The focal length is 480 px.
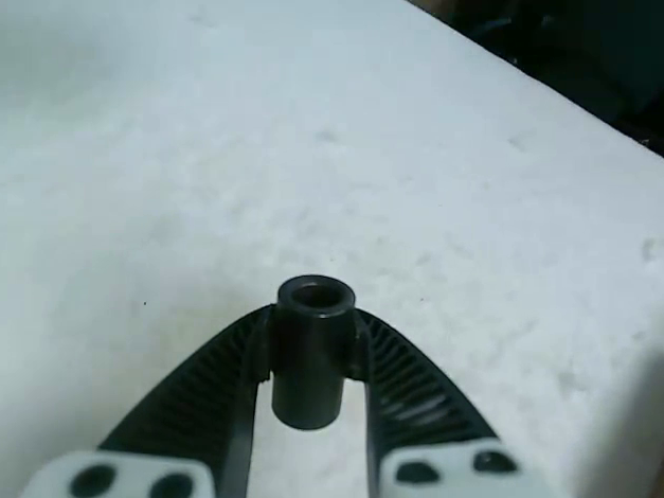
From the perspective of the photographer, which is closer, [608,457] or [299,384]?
[299,384]

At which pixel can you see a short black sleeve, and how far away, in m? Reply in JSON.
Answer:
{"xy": [311, 360], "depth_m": 0.119}

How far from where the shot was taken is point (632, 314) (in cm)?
26.5

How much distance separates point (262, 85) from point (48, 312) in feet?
0.64

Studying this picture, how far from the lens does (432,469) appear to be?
7.8cm

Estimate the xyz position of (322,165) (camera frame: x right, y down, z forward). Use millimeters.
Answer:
(-6, -49, 283)

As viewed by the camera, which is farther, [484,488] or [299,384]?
[299,384]

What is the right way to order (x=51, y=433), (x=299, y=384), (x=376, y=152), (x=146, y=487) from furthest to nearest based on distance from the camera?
1. (x=376, y=152)
2. (x=51, y=433)
3. (x=299, y=384)
4. (x=146, y=487)

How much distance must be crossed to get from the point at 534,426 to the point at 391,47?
301mm

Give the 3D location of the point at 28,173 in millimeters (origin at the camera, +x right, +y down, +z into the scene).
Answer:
(-148, -37, 232)

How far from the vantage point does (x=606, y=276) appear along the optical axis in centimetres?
27.8

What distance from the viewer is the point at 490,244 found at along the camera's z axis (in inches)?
10.74

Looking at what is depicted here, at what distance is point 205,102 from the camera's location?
0.29 meters

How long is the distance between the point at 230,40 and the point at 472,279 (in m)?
0.24

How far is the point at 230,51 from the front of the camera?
13.18 inches

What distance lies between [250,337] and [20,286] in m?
0.13

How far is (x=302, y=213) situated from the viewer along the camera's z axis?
255 millimetres

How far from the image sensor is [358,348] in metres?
0.12
